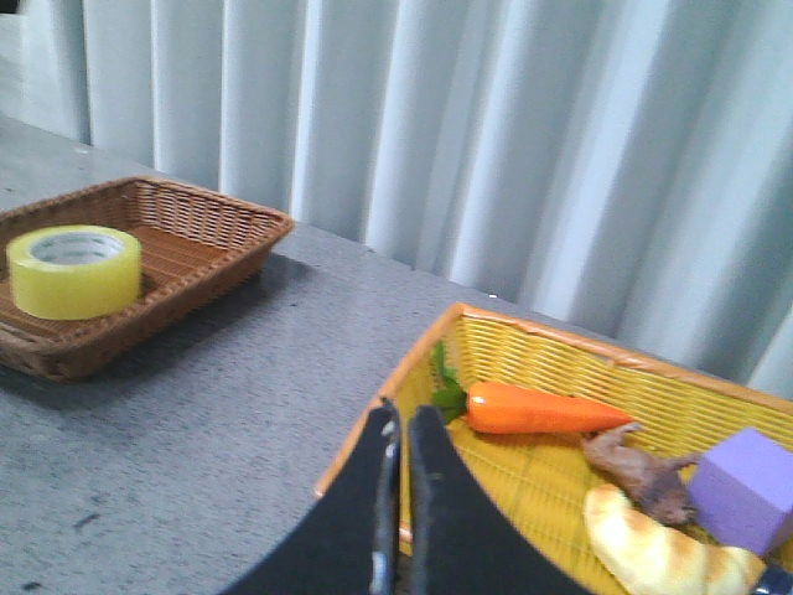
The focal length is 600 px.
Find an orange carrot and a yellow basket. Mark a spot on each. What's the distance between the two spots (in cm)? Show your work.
Orange carrot: pixel (502, 408), depth ≈ 48.6 cm
Yellow basket: pixel (535, 476), depth ≈ 47.0 cm
Gap across the image ≈ 5.4 cm
Depth gap = 48.6 - 47.0 = 1.6 cm
Total distance = sqrt(gap across the image^2 + depth gap^2) = sqrt(5.4^2 + 1.6^2) = 5.6 cm
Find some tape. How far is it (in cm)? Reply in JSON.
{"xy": [70, 272], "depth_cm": 53.4}
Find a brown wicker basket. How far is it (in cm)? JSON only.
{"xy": [205, 238], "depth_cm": 73.6}
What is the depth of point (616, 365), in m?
0.534
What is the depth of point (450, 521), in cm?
7.5
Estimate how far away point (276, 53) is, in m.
0.837
